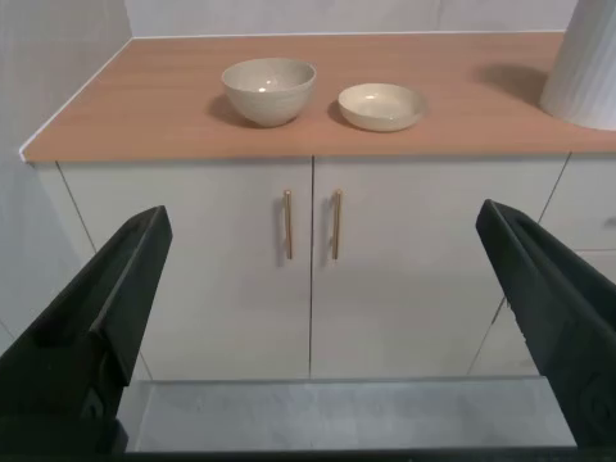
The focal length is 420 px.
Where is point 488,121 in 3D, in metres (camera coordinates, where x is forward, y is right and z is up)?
(0.696, 0.298, 0.181)

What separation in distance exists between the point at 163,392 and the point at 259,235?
0.667 m

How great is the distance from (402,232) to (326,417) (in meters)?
0.623

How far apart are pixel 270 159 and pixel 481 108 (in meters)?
0.397

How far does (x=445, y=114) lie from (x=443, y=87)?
0.352ft

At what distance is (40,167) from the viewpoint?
59.2 cm

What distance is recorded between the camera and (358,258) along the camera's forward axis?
0.748 meters

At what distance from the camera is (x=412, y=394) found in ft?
3.740

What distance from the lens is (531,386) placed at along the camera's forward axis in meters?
1.158

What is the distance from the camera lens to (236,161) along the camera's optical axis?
60.1cm

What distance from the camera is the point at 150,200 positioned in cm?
64.1

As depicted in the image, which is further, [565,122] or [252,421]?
[252,421]

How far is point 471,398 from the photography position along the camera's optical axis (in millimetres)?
1137

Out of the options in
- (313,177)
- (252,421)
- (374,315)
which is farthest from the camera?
(252,421)

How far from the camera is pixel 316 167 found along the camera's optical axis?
614mm

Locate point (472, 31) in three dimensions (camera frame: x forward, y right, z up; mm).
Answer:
(1047, 411, 497)

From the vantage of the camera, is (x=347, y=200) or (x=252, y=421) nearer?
(x=347, y=200)

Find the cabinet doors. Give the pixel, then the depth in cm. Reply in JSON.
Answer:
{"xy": [207, 257], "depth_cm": 73.2}
